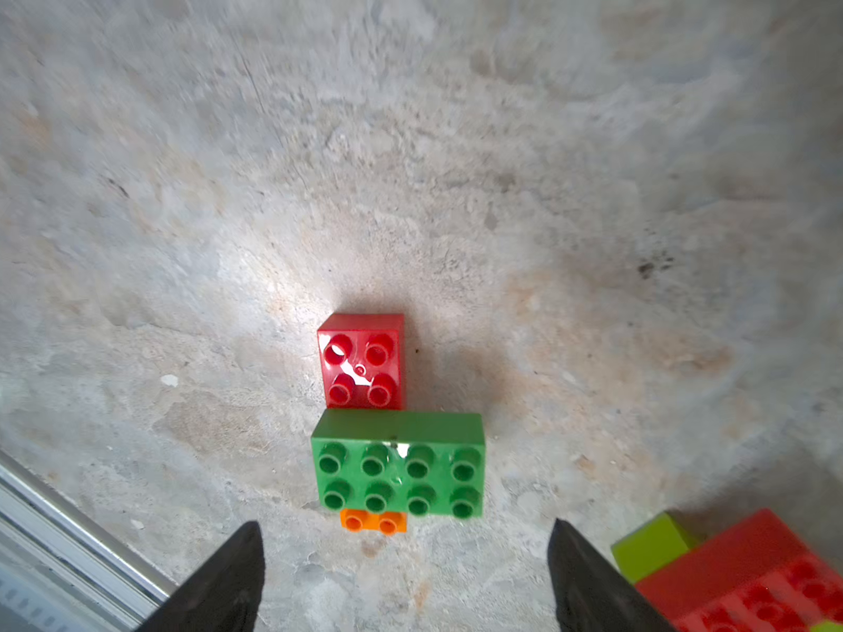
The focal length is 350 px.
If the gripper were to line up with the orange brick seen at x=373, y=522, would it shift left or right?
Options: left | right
left
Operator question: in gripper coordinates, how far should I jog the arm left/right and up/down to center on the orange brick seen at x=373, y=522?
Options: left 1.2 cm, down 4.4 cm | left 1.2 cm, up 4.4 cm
left 1.2 cm, down 4.4 cm
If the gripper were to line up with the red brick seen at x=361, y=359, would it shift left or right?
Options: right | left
left
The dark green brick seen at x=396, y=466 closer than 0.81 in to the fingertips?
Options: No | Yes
No
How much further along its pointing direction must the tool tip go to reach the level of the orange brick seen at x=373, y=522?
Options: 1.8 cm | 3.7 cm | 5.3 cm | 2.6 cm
3.7 cm
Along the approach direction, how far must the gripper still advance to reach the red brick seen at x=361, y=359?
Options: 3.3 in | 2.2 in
2.2 in
